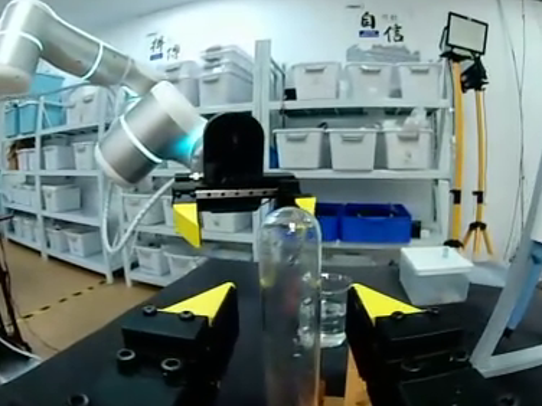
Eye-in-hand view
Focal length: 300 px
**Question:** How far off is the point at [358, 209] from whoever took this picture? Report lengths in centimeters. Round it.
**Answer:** 210 centimeters.

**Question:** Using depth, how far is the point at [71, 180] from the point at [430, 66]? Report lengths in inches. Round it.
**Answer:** 144 inches.

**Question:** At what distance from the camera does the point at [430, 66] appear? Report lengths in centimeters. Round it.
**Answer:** 149 centimeters.

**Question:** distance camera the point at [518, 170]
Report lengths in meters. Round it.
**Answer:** 1.83 meters.

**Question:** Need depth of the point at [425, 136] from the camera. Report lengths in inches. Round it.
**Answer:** 59 inches.

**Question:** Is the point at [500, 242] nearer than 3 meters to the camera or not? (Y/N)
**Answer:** Y.

